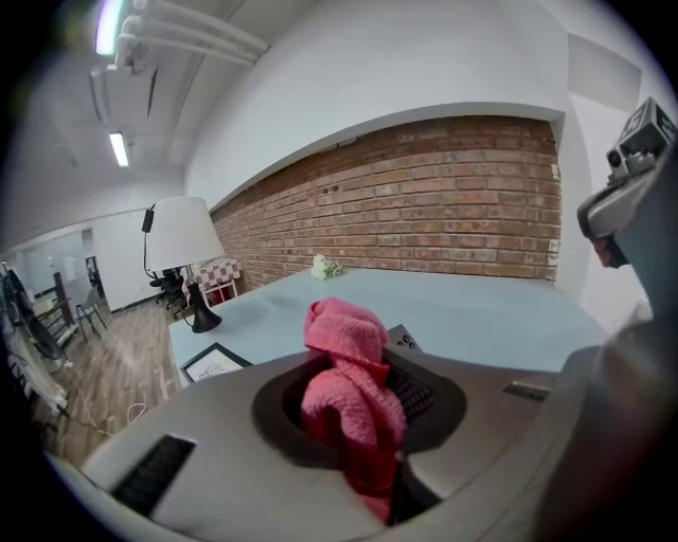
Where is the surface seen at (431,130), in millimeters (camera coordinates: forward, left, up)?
(502, -354, 576)

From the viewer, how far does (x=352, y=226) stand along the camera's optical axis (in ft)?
2.65

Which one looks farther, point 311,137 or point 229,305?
point 311,137

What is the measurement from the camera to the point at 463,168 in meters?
0.49

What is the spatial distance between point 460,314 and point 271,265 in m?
1.30

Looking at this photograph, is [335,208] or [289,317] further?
[335,208]

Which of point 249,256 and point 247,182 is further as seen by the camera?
point 249,256

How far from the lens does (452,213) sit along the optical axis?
0.56 metres

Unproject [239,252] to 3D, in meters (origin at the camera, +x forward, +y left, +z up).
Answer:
(1.541, 1.175, 0.157)

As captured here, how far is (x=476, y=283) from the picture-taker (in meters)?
0.50

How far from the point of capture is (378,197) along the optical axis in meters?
0.70

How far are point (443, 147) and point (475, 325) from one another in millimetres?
668

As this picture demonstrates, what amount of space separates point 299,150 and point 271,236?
686 millimetres

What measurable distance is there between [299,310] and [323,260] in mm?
321

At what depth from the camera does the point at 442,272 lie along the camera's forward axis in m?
0.64

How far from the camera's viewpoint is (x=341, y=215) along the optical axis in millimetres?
825

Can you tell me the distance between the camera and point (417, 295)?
18.84 inches

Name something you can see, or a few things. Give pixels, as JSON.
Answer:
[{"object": "keypad", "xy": [405, 342]}]
